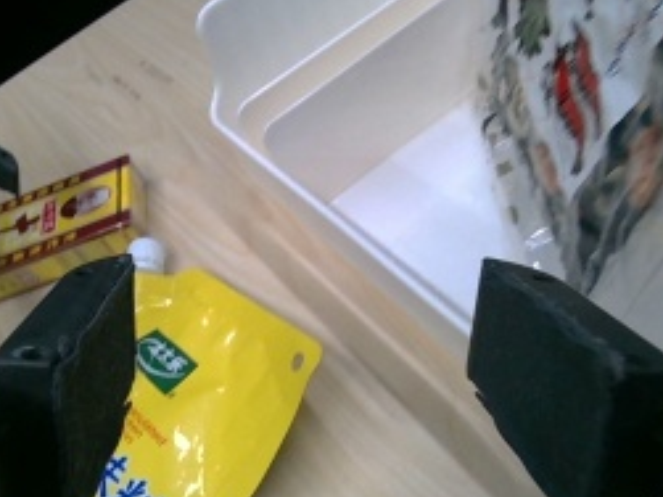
[request] Please report the distance between the lens and pixel x=51, y=376.
[reply] Pixel x=51, y=376 lies at roughly 0.062 metres from the camera.
[request] Please report the distance between the lens and pixel x=468, y=3.
[reply] Pixel x=468, y=3 lies at roughly 0.275 metres from the camera.
[request] Please report the distance between the lens and pixel x=389, y=297.
[reply] Pixel x=389, y=297 lies at roughly 0.256 metres from the camera.
[request] Please report the distance between the lens and pixel x=447, y=350.
[reply] Pixel x=447, y=350 lies at roughly 0.232 metres from the camera.
[request] Please report the distance between the lens and pixel x=186, y=104.
[reply] Pixel x=186, y=104 lies at roughly 0.386 metres from the camera.
[request] Please report the distance between the lens and pixel x=487, y=487.
[reply] Pixel x=487, y=487 lies at roughly 0.201 metres from the camera.
[request] Pixel x=577, y=223 is how far from the camera?
[reply] The distance from the camera to pixel x=577, y=223 is 0.185 metres.
